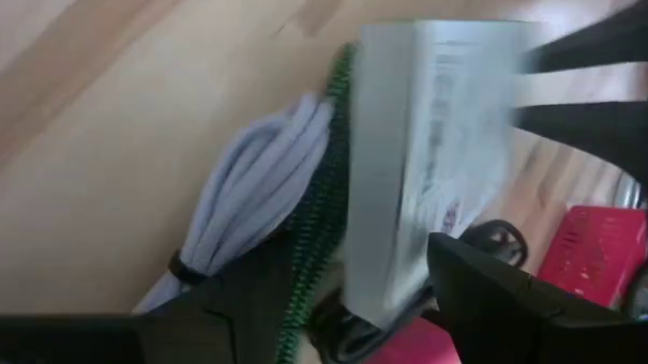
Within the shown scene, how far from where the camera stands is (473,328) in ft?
0.257

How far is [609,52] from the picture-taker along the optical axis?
149 mm

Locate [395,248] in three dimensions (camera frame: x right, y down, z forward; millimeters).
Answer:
(20, 18, 94)

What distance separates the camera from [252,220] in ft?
0.302

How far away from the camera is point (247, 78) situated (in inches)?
3.72

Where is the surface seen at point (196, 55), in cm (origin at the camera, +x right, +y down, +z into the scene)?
(-3.1, -3.1, 8.5)

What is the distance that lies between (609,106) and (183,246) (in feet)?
0.700

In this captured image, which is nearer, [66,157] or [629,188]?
[66,157]

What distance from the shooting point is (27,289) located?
75 mm

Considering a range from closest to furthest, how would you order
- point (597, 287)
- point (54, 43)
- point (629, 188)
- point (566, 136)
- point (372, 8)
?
1. point (54, 43)
2. point (372, 8)
3. point (566, 136)
4. point (597, 287)
5. point (629, 188)

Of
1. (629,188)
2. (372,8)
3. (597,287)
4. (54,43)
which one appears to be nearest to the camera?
(54,43)

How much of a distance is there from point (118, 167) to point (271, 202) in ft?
0.122

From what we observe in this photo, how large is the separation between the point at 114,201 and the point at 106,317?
0.054 metres

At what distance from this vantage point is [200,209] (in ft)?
0.288

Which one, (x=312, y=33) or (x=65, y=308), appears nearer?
(x=65, y=308)

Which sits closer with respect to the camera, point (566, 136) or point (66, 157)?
point (66, 157)

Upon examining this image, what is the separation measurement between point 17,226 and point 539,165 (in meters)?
0.287

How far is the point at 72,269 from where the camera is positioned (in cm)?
7.9

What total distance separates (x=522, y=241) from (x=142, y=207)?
0.206 metres

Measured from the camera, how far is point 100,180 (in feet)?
0.257

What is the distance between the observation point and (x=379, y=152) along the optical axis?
0.088 meters

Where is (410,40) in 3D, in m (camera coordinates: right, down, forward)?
(0.020, -0.032, 0.079)
